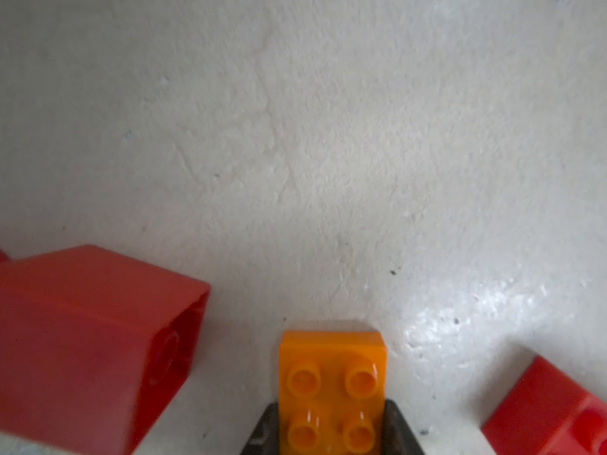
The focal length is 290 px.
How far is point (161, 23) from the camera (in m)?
0.072
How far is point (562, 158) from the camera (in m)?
0.079
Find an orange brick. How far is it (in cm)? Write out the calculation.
Location: (332, 365)
Edges: (280, 422), (381, 424)
Size in the image = sqrt((381 - 280)**2 + (424 - 422)**2) = 101 px
True size ~ 2.8 cm
Distance = focal length * true size / size in the image = 290 * 2.8 / 101 = 8.0 cm
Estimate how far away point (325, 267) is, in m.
0.084
